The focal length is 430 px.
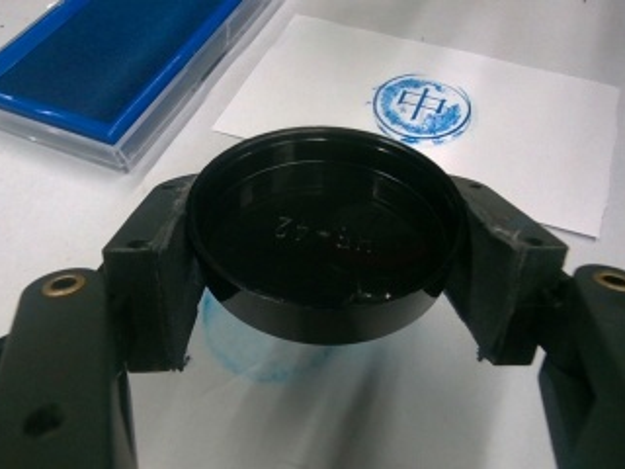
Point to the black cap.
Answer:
[325,243]

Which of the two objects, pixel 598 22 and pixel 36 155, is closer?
pixel 36 155

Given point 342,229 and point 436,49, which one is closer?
point 342,229

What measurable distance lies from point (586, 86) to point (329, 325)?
0.582 feet

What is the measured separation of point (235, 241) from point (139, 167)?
10.0 centimetres

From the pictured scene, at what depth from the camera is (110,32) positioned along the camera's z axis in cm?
19.2

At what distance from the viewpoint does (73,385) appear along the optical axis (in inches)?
1.81

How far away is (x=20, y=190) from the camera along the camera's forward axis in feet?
0.530

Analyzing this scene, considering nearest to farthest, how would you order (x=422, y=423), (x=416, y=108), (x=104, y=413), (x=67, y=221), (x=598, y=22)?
(x=104, y=413) → (x=422, y=423) → (x=67, y=221) → (x=416, y=108) → (x=598, y=22)

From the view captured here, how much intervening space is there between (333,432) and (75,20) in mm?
213

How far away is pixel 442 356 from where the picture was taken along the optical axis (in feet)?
0.406

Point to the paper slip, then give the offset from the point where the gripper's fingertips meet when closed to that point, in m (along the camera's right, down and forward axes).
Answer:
[508, 127], offset (0.077, -0.037, 0.062)

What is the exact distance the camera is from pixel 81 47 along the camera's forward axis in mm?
186

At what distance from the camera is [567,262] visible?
138mm

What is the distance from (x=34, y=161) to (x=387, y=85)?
15.2 centimetres

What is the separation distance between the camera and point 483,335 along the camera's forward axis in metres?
0.077

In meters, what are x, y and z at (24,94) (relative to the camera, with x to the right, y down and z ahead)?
(-0.119, -0.058, 0.170)

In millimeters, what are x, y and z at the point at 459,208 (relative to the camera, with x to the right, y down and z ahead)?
(28, -5, 81)

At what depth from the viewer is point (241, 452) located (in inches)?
4.39
